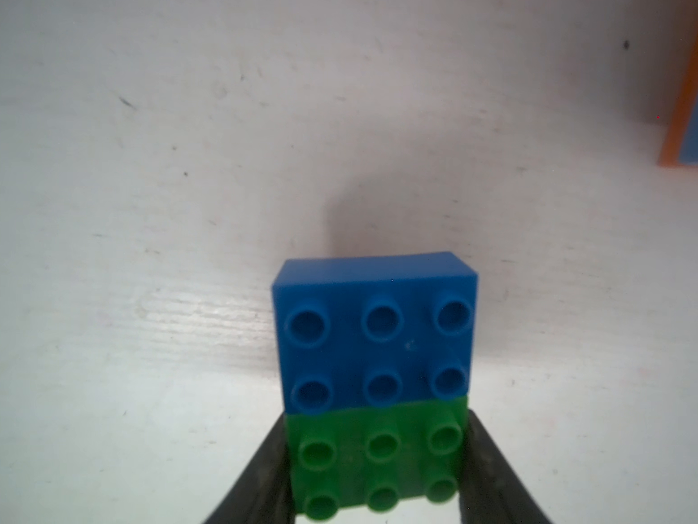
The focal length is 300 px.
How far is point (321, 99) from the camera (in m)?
0.08
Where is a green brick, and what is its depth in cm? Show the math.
Position in the image: (372, 457)
Edge pixels: (291, 469), (462, 450)
Apparent size = sqrt((462 - 291)^2 + (469 - 450)^2) = 172 px
True size ≈ 4.2 cm
Depth = focal length * true size / apparent size = 300 * 4.2 / 172 = 7.3 cm
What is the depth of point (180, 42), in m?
0.07
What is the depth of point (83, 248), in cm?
7.9
